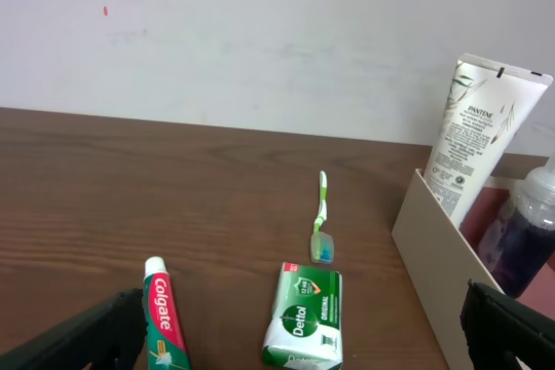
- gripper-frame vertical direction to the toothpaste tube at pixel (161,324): Down.
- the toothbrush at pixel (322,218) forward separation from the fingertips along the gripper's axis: 27.7 cm.
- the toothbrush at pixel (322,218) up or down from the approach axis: Down.
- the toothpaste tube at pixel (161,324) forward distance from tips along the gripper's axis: 10.3 cm.
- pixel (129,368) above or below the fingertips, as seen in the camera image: Below.
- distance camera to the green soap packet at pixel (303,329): 24.6 cm.
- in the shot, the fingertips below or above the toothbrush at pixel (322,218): Below.
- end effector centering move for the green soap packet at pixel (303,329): 0.5 cm right; 13.1 cm down.
